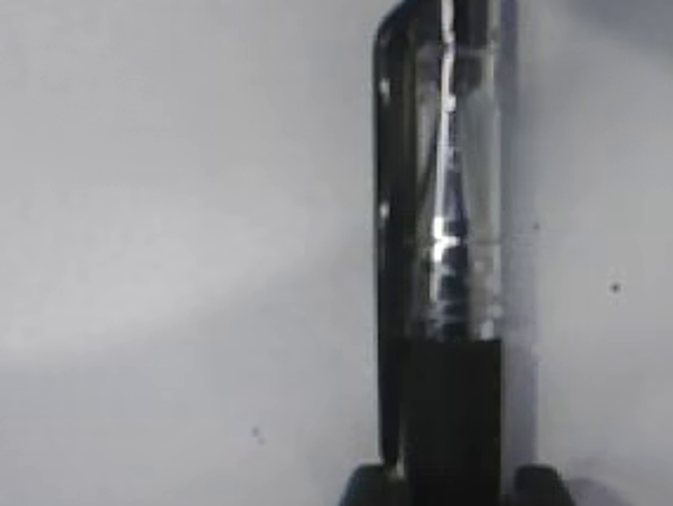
How far is point <338, 140> from me, looking through this camera (inches)? Just the number.
5.0

How far is it from point <88, 294> over to point <211, 341> (inches)? Just the number.
0.5

Estimate depth: point <88, 294>. Answer in inches. Just the number.
5.0

